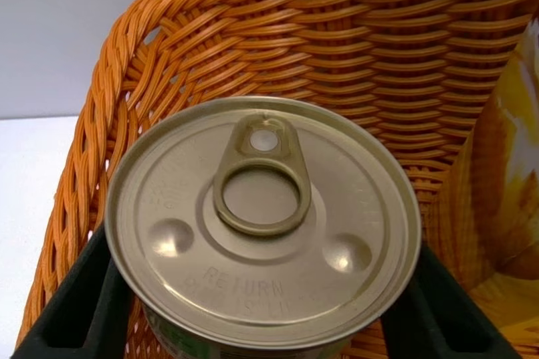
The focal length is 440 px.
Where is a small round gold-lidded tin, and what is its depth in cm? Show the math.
Position in the image: (265, 219)
Opposite edges: (148, 132), (362, 328)
Size in the image = sqrt((362 - 148)^2 + (328 - 132)^2) = 290 px
Real size ≈ 6.4 cm
Distance from the camera = focal length * real size / size in the image = 440 * 6.4 / 290 = 9.7 cm
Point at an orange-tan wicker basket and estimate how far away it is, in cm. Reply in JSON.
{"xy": [390, 55], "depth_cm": 15.7}
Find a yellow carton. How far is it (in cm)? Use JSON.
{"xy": [532, 214], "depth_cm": 7.9}
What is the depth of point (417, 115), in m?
0.174
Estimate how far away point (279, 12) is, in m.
0.156
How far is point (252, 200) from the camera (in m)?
0.095
